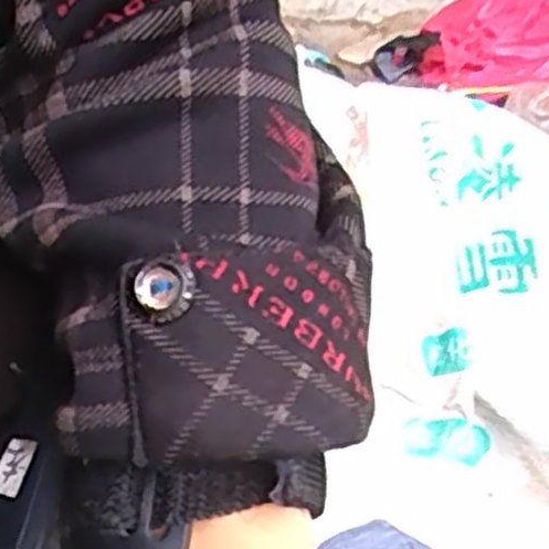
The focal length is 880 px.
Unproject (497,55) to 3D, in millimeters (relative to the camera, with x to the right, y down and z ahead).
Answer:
(333, -323, 1422)

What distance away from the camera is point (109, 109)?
20.2cm

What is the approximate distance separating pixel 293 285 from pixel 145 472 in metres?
0.050

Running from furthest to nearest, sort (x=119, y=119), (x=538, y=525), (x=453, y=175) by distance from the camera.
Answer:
1. (x=453, y=175)
2. (x=538, y=525)
3. (x=119, y=119)

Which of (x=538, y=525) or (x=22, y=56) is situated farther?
(x=538, y=525)

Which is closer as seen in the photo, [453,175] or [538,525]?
[538,525]

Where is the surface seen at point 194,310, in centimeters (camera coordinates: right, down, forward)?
(-1.6, 0.8, 18.1)

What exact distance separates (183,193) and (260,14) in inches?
1.84

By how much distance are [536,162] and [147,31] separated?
0.713 metres

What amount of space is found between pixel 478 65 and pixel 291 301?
1330 mm

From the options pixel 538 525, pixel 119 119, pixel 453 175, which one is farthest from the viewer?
pixel 453 175

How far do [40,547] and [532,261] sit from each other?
2.028 ft

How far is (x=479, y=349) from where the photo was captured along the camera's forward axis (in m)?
0.684

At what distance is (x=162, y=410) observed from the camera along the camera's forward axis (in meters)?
0.178

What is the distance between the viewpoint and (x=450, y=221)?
0.814m

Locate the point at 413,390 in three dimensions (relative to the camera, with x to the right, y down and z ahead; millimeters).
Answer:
(106, 90, 682)

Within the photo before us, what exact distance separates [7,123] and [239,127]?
6.8 cm

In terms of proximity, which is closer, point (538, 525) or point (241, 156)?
point (241, 156)

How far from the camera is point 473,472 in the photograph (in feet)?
2.186

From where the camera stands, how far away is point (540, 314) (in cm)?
71.7

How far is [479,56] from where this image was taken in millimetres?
1439

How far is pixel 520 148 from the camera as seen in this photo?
2.838 feet

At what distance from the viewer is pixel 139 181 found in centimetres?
20.3
